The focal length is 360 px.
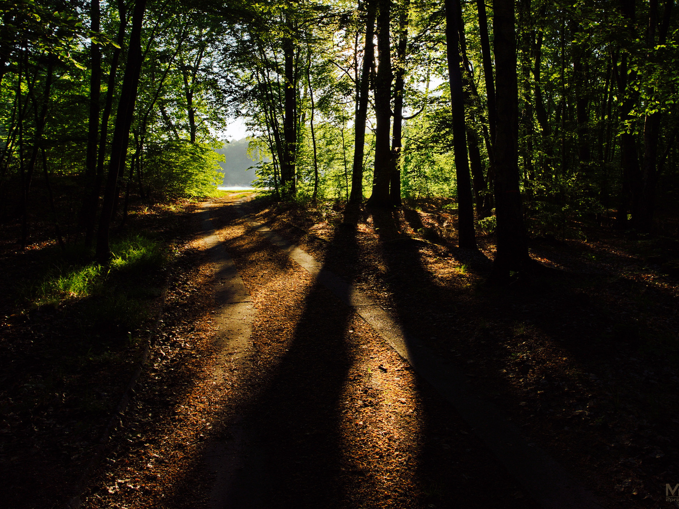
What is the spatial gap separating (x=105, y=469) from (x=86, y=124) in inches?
507

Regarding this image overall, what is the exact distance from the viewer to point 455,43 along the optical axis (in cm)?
852

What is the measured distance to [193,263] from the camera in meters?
9.61

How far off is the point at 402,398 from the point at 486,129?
405 inches

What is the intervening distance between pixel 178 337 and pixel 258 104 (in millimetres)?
17314

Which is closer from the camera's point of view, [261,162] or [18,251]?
[18,251]

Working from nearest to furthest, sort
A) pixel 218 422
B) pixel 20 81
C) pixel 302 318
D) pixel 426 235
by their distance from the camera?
pixel 218 422 → pixel 302 318 → pixel 20 81 → pixel 426 235

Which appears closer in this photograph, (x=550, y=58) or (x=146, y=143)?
(x=146, y=143)

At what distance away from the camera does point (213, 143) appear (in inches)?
937

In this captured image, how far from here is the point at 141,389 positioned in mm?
4436

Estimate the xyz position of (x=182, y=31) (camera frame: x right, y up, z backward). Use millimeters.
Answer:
(-6759, 9563, -15373)

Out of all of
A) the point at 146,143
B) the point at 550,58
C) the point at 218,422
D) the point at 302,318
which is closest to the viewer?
the point at 218,422

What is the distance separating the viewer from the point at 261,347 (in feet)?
18.2

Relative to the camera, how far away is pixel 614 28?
8942 millimetres

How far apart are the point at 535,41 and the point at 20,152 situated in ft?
59.2

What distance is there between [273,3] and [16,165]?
348 inches

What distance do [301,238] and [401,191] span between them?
79.7 feet

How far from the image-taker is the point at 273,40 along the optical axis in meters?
16.8

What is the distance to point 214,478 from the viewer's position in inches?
127

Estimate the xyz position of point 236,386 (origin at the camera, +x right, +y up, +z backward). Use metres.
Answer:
(-1.32, -1.68, -4.59)

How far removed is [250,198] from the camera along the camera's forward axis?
1054 inches

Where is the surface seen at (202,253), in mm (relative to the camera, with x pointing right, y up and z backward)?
(-4075, 22, -10612)

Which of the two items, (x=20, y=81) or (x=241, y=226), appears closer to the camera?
(x=20, y=81)
